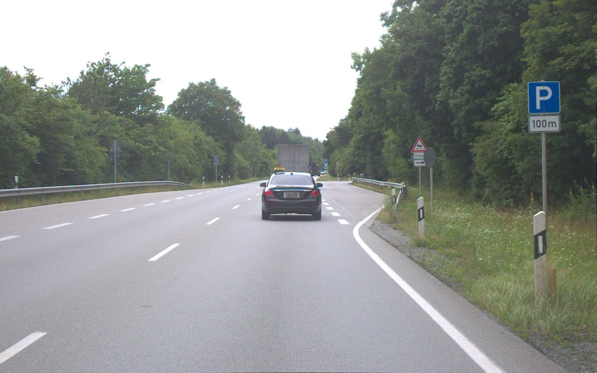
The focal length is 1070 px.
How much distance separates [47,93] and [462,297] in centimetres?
4638

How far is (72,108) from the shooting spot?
6522 cm

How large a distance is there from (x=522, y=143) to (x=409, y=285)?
2284cm

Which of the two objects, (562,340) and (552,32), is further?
(552,32)

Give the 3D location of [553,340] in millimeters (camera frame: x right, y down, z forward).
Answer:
(2304, 1405, 9537)

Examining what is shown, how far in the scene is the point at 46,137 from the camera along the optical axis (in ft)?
167

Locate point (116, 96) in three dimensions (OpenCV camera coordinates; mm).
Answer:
(-12782, -6107, 75565)

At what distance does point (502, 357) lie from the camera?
8685mm

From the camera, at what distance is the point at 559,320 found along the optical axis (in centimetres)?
992

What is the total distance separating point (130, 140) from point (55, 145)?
64.1 ft

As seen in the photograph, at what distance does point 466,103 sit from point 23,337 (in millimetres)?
38368

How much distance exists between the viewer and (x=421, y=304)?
12084 millimetres

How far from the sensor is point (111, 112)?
249 ft

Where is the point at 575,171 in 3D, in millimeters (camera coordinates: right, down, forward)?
(9195, -361, 35125)

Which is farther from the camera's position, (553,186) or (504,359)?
(553,186)

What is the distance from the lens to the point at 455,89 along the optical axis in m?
48.8

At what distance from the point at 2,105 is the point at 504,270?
33558 millimetres

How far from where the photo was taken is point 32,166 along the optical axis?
50738 millimetres

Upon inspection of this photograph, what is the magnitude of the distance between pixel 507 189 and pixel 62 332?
3281cm

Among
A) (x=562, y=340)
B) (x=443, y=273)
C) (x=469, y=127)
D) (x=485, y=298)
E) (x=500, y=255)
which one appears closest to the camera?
(x=562, y=340)

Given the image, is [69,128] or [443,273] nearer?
[443,273]

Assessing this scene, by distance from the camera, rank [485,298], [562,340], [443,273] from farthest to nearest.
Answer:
1. [443,273]
2. [485,298]
3. [562,340]

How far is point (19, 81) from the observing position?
53.0 m
